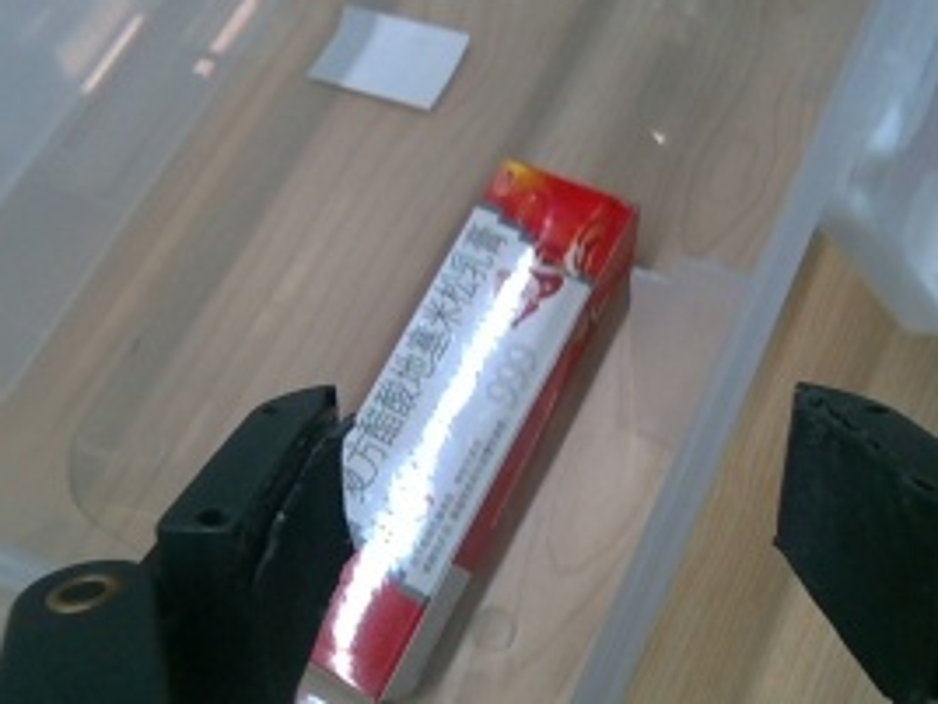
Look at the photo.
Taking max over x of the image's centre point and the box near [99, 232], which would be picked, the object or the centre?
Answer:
the centre
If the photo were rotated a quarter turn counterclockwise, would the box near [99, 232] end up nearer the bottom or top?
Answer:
bottom
